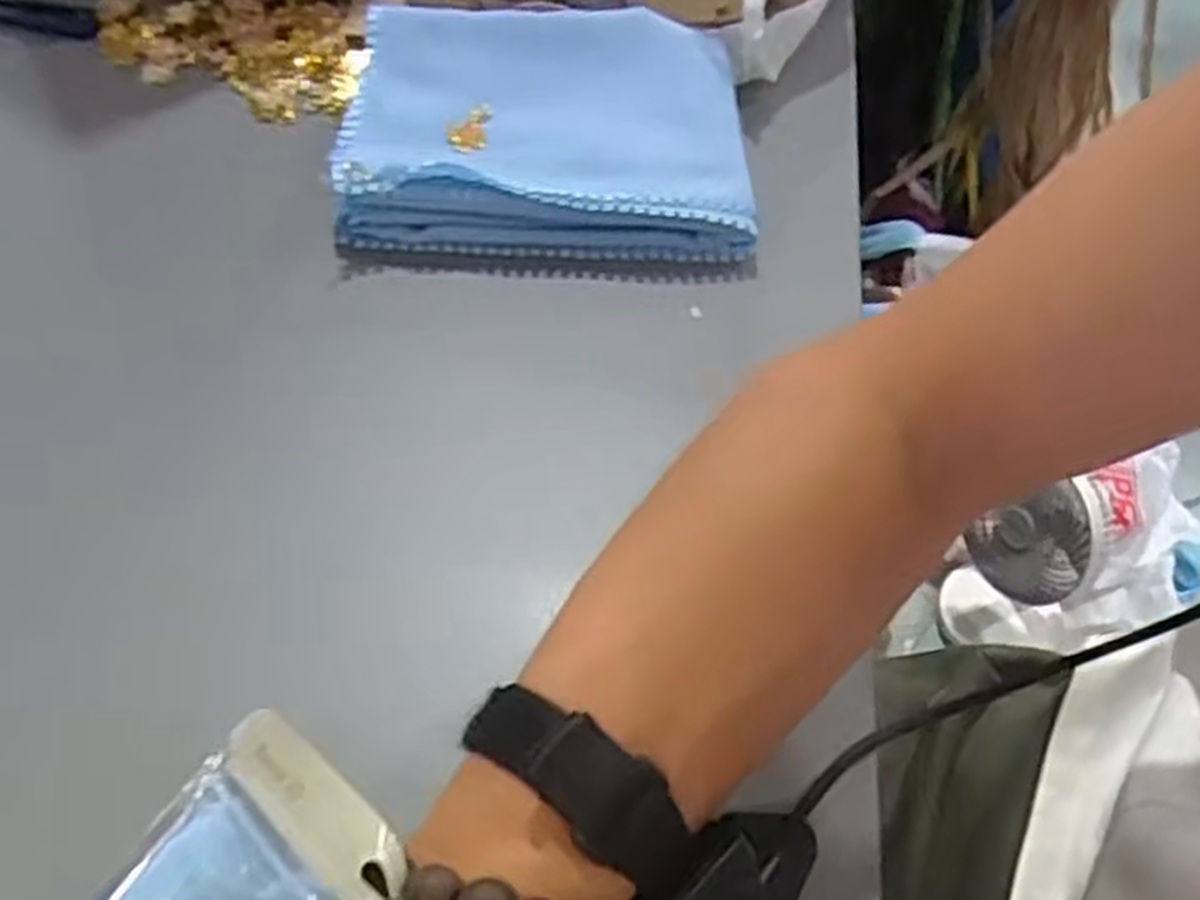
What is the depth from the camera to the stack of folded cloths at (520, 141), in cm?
54.5
